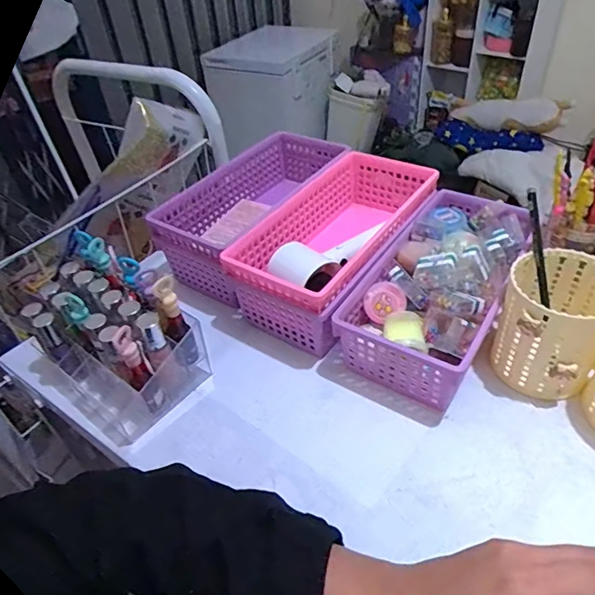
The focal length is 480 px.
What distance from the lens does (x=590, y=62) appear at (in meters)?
1.953

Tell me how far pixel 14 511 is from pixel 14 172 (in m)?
1.629

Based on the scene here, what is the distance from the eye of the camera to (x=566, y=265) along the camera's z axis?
1.359 feet

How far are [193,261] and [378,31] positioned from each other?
2176mm

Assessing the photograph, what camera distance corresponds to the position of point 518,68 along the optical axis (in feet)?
6.764

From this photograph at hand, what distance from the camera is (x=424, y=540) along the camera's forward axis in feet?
1.114

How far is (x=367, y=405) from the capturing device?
429mm

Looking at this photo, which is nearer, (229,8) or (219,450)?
(219,450)

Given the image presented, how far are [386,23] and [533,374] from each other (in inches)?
88.09

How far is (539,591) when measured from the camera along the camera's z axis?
0.233 metres

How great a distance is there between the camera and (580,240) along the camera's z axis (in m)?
0.410

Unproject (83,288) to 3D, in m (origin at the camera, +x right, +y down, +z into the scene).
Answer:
(-0.190, -0.008, 0.425)

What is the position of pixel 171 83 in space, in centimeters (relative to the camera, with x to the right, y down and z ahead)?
(-16.9, -28.8, 64.5)

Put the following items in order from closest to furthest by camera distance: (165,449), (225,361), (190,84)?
(165,449) → (225,361) → (190,84)

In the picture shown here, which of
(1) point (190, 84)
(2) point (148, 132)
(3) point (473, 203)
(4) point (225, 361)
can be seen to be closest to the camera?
(4) point (225, 361)

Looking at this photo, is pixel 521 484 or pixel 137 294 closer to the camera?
pixel 521 484

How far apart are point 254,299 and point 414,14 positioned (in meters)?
2.160

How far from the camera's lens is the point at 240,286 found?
46.2 cm

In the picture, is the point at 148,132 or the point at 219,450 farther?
the point at 148,132

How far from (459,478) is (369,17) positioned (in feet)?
7.912

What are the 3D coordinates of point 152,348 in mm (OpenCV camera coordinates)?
(-118, 42, 389)

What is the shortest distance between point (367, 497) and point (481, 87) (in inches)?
90.57

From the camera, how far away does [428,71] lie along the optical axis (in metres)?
2.284
